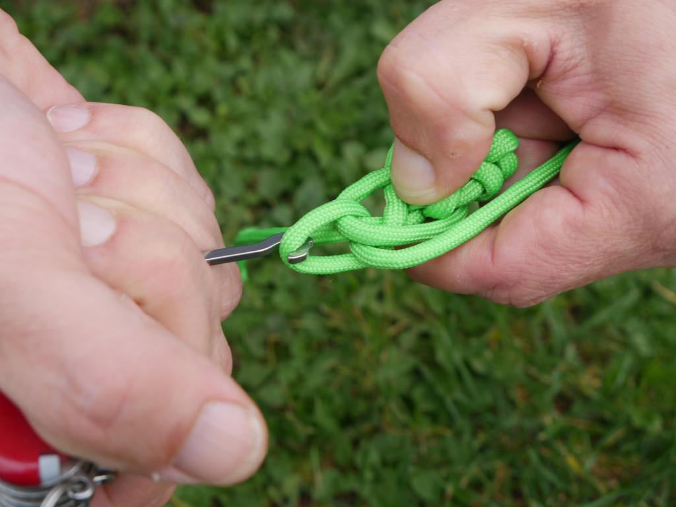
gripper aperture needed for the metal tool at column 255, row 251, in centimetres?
0.3 cm
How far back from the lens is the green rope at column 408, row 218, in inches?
9.2 in
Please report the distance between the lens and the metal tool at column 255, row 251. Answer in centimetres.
21.8 cm
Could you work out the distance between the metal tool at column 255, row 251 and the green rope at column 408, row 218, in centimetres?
3.9 cm
